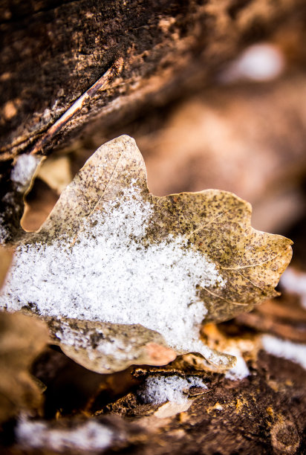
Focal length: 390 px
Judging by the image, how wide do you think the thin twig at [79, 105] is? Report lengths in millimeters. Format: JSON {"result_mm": 2}
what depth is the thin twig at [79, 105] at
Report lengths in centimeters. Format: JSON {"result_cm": 8.6}
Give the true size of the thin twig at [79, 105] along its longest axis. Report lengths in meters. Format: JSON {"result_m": 0.029}
